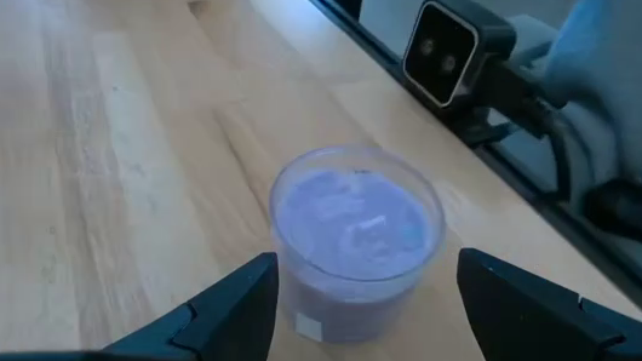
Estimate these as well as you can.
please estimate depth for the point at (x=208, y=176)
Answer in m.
0.175 m

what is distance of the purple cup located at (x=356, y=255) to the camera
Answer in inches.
4.5 in

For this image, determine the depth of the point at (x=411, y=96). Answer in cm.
23.4 cm

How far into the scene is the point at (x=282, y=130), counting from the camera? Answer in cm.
20.2 cm

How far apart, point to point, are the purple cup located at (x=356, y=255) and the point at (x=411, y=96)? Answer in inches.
5.8 in

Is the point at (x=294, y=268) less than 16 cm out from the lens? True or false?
true

